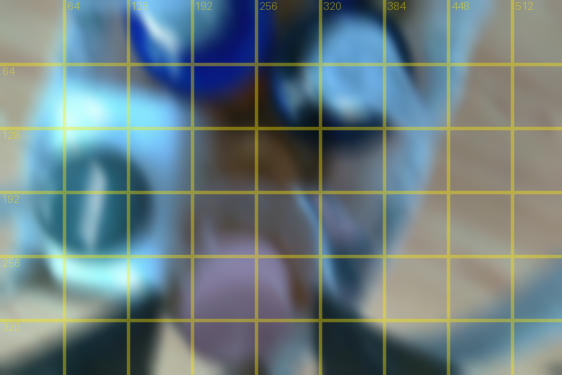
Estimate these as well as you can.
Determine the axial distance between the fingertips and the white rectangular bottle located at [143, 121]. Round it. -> 4 centimeters.
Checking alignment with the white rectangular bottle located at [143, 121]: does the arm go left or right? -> Left.
